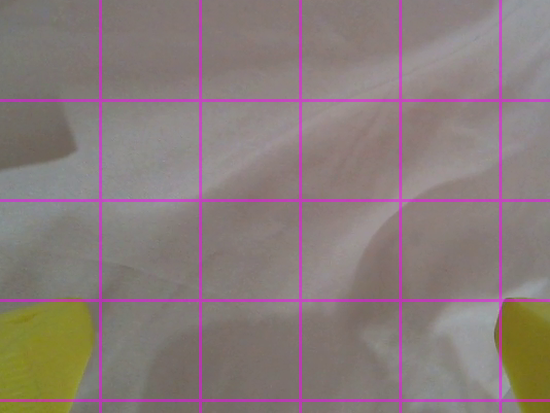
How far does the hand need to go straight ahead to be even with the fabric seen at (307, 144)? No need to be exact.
Estimated 8 centimeters.
